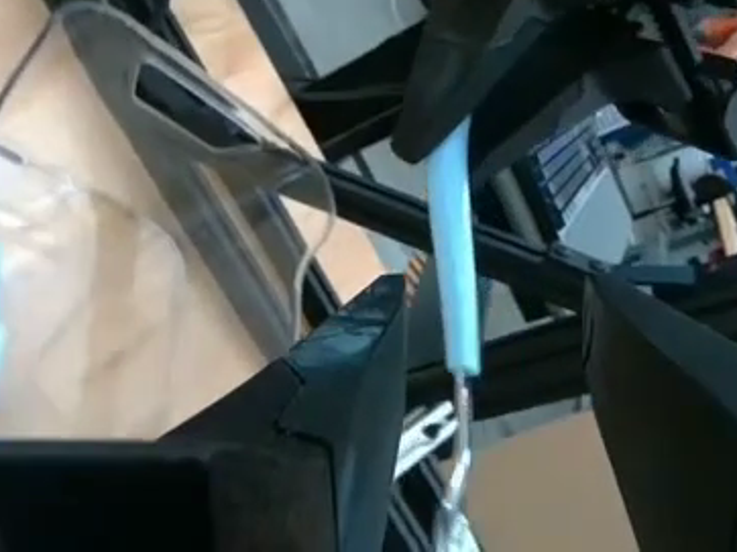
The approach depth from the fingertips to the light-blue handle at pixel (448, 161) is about 79 millimetres.
